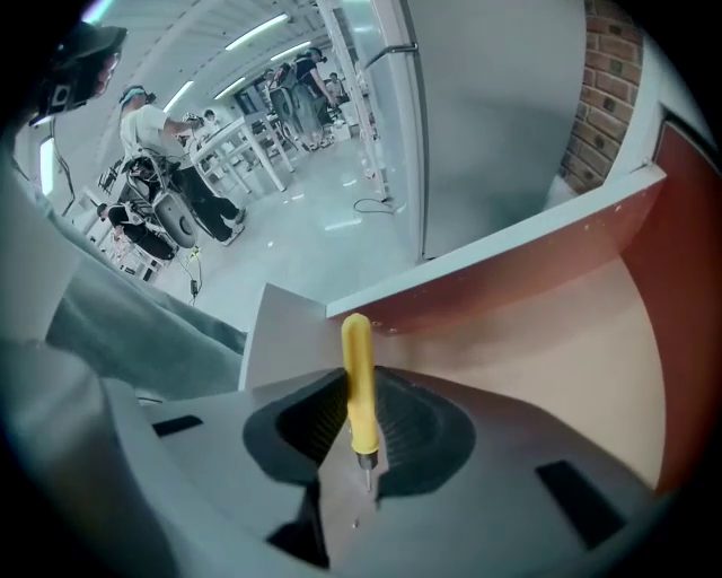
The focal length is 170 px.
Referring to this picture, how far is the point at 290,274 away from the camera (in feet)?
2.87

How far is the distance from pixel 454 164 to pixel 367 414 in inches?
19.90

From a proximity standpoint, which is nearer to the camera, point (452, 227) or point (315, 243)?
point (452, 227)

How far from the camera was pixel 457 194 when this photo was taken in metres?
0.41

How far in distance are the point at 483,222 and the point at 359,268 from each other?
535 mm

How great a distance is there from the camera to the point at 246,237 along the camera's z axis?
1.20 metres

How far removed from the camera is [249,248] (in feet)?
3.63

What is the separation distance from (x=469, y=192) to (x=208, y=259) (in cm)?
196.0

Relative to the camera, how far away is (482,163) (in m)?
0.32

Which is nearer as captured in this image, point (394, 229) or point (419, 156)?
point (419, 156)

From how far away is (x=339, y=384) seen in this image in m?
0.10

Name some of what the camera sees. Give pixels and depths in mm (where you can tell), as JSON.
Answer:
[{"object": "open drawer", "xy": [543, 338]}, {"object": "yellow-handled screwdriver", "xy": [359, 379], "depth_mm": 103}]

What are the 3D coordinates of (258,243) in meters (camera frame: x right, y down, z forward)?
(-0.740, -0.304, 1.104)

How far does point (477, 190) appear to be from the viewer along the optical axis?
1.276ft

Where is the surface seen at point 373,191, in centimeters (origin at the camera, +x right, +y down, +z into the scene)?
(8.6, -61.3, 102.1)

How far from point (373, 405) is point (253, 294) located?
3.322 feet

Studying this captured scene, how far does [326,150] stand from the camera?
5.496 ft

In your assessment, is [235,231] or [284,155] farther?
[284,155]
